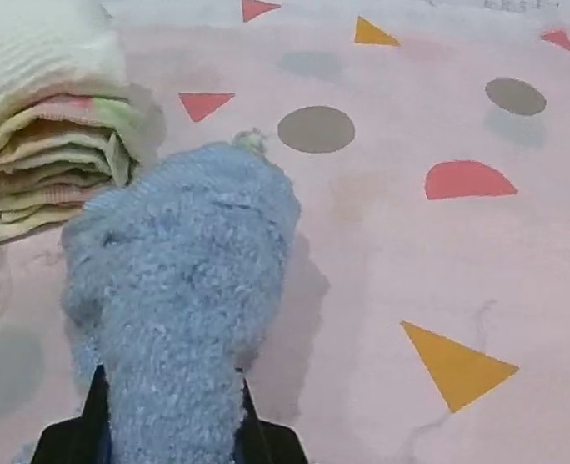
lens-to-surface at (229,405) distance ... 0.09 metres.
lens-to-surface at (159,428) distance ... 0.09 metres.
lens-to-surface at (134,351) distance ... 0.09 metres.
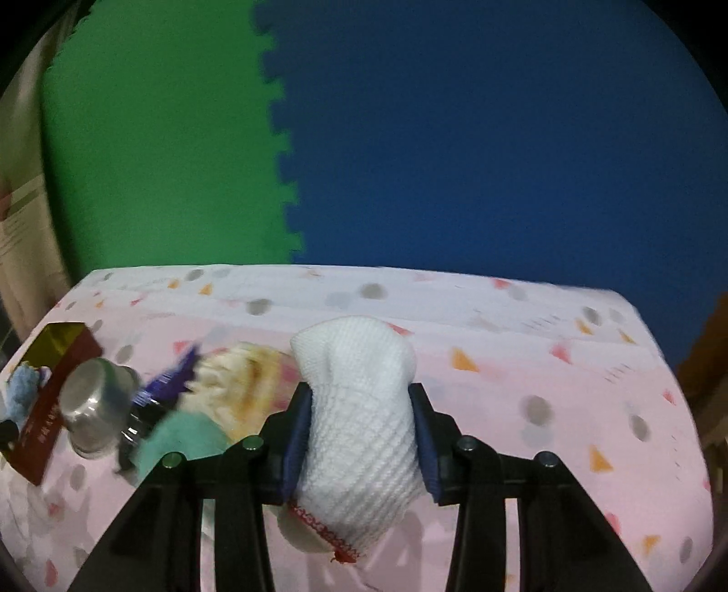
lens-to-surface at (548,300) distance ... 0.31 metres.
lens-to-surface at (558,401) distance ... 0.20 metres.
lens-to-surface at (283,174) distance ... 0.33 metres.
